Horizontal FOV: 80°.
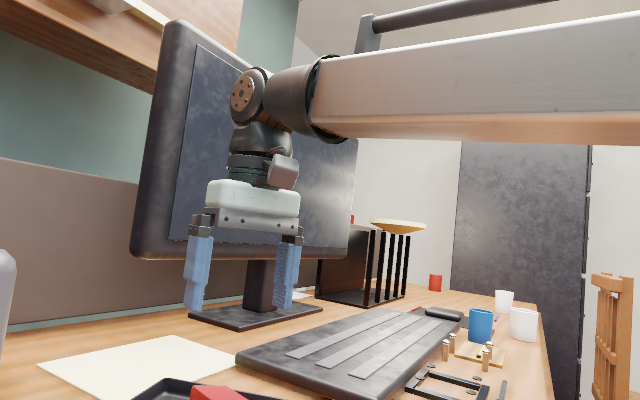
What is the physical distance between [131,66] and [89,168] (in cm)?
56.3

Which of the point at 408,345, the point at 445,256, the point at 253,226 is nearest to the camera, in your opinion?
the point at 253,226

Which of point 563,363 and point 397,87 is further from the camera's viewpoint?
point 563,363

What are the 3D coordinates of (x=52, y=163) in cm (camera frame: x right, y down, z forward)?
(-98.9, -13.5, 141.2)

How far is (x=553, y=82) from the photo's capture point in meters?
0.218

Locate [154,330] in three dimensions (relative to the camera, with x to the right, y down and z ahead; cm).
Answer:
(-35.1, 27.7, 81.0)

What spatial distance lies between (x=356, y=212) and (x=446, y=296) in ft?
5.067

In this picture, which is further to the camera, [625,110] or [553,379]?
[553,379]

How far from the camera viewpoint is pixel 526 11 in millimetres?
2662

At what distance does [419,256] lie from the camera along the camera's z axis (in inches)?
121.62

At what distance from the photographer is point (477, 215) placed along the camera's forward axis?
7.648 ft

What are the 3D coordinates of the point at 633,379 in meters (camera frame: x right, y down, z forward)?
(1.939, 1.110, 2.362)

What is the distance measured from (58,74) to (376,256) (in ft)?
5.683

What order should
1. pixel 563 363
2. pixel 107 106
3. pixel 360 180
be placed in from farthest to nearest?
pixel 360 180 > pixel 563 363 > pixel 107 106

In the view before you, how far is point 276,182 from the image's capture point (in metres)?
0.344

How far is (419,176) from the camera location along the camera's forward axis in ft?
10.419

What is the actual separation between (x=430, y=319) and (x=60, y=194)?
0.989m

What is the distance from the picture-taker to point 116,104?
1.612 m

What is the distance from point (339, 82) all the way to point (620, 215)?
2.927 meters

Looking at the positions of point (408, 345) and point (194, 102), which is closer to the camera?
point (194, 102)

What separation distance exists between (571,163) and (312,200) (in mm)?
1743

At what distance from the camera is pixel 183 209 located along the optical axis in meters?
0.730

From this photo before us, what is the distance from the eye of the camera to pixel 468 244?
2.334m
